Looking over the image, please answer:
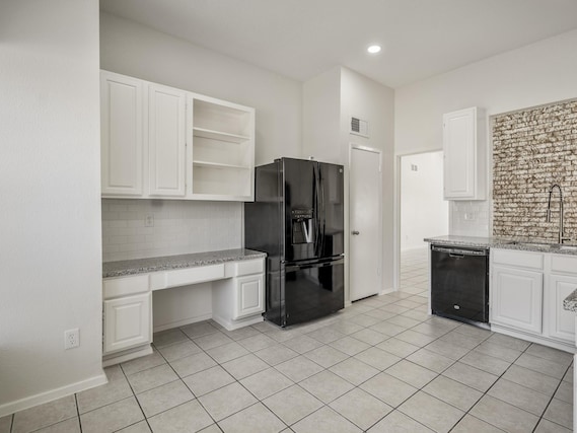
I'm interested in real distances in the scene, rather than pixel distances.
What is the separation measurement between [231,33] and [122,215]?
2218mm

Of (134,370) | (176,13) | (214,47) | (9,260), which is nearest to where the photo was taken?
(9,260)

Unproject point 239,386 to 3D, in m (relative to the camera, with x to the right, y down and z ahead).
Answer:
(-0.35, 1.26, 2.32)

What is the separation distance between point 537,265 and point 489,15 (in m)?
2.45

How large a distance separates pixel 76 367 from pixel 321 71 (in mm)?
4156

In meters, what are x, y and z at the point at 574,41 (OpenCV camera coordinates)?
(3.02, -1.85, 3.17)

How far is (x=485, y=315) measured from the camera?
328 cm

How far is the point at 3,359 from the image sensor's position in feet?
6.82

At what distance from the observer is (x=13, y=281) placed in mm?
2113

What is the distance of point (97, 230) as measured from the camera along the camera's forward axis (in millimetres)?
2412

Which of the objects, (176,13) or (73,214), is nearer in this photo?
(73,214)

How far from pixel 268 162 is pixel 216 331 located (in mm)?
2183

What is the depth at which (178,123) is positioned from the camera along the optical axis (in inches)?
123

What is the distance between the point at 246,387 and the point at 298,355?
0.64 m

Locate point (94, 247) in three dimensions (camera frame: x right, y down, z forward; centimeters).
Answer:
(-144, 23, 240)

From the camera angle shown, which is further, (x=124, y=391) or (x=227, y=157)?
(x=227, y=157)

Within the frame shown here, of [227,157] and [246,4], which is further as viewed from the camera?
[227,157]

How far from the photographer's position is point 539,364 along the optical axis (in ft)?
8.34

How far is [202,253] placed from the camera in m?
3.63

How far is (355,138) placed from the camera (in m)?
4.28

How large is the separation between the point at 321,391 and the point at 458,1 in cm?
349

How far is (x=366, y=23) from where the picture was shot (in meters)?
3.15

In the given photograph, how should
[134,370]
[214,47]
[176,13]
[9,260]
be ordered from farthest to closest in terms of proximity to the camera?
[214,47] → [176,13] → [134,370] → [9,260]
